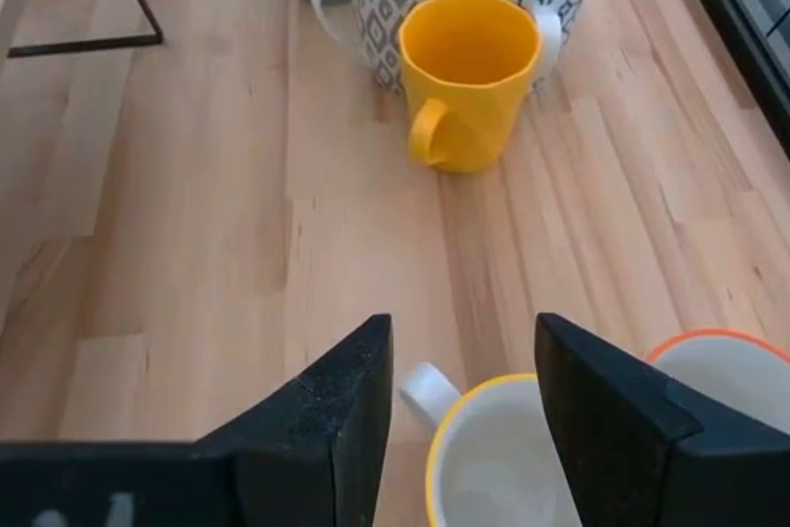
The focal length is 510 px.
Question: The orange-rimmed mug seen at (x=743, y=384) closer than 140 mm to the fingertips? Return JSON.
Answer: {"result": false}

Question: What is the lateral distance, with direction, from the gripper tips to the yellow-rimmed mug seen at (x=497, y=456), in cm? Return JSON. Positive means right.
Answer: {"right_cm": 2.0}

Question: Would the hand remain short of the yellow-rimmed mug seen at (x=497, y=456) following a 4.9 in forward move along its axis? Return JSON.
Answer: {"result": false}

